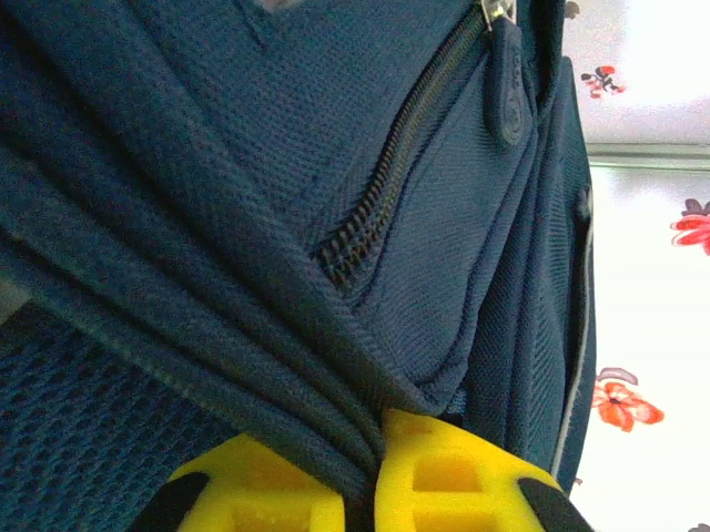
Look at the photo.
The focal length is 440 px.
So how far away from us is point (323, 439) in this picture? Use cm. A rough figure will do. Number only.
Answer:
7
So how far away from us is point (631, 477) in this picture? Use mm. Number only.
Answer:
588
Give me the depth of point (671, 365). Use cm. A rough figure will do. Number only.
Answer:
59
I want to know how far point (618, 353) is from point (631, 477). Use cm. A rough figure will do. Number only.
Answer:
17
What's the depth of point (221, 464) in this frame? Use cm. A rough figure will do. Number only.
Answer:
7
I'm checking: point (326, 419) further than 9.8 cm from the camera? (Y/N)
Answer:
N
